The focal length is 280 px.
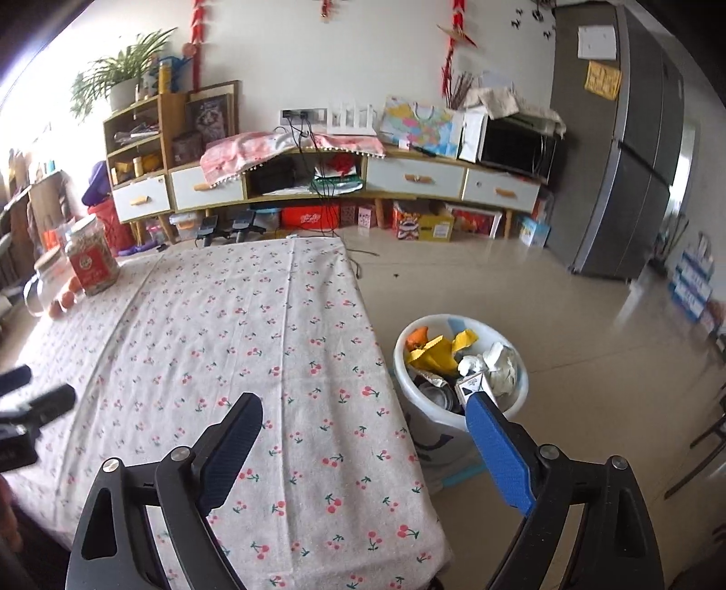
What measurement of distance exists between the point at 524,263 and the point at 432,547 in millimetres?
1407

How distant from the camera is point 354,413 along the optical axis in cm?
27.3

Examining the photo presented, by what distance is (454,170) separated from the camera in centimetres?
113.7

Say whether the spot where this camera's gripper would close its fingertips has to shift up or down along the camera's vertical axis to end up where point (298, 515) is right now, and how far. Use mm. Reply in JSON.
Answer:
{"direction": "down", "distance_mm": 123}

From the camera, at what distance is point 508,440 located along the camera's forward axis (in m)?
0.07

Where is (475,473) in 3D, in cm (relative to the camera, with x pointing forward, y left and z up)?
(40.3, -19.0, -26.4)

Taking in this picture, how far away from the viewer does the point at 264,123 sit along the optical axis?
3.606 feet

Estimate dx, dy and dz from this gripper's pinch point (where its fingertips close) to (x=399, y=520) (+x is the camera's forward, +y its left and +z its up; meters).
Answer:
(0.060, -0.028, -0.132)

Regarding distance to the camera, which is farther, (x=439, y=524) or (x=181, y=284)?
(x=181, y=284)

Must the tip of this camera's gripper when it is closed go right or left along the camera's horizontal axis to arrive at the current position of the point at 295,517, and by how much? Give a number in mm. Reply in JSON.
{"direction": "left", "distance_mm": 58}

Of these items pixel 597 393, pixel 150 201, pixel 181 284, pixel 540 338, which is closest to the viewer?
pixel 181 284

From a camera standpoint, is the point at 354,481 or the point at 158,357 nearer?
the point at 354,481

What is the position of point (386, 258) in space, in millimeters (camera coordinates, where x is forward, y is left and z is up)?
(1133, -88, 250)

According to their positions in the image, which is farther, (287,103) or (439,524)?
(287,103)

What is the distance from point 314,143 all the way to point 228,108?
1.843ft

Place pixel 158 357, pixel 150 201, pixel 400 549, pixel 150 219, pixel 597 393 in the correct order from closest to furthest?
pixel 400 549 → pixel 158 357 → pixel 597 393 → pixel 150 201 → pixel 150 219

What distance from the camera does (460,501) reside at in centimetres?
46.0

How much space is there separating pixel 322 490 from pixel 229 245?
0.49 m

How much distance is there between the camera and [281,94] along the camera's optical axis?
100.2 centimetres

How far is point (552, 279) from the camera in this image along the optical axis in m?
1.16

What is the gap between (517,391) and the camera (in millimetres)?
320

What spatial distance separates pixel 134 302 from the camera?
0.36 m

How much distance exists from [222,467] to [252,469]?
0.576 feet

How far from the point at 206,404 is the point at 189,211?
124.2 centimetres

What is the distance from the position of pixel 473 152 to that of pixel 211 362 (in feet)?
4.41

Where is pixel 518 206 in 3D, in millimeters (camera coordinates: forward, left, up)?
(1277, -842, 619)

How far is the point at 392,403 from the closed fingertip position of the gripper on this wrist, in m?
0.17
